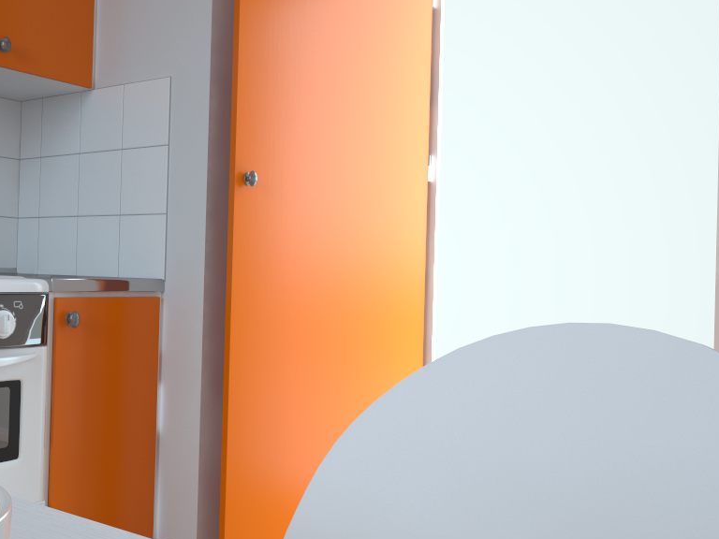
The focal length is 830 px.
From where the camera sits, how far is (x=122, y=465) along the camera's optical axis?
210cm

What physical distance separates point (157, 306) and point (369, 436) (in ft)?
5.64

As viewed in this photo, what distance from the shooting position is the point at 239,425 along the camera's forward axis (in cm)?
210

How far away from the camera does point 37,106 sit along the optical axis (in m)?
2.52

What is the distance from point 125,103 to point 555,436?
2077 mm

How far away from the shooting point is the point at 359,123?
2468 millimetres

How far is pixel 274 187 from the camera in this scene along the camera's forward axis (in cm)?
218

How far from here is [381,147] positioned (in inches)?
101

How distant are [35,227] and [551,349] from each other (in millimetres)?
2336

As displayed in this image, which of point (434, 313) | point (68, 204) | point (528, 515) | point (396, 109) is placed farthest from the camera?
point (434, 313)

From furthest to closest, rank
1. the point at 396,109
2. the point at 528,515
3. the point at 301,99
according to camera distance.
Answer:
the point at 396,109, the point at 301,99, the point at 528,515

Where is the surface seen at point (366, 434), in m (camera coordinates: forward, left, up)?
(0.57, 0.00, -0.11)

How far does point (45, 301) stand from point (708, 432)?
1749mm

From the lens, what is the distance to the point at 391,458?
0.54 m

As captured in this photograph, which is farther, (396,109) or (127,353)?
(396,109)

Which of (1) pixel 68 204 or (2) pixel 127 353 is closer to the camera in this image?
(2) pixel 127 353

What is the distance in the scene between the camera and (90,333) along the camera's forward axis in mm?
2004

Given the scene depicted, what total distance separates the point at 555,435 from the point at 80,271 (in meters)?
2.16

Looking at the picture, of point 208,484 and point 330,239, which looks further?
point 330,239

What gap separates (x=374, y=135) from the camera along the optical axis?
2524 mm

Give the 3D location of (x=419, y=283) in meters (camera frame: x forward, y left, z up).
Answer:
(2.74, -0.20, -0.04)

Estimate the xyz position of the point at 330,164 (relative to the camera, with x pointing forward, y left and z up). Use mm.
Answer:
(2361, 85, 300)

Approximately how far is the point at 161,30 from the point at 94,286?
29.3 inches
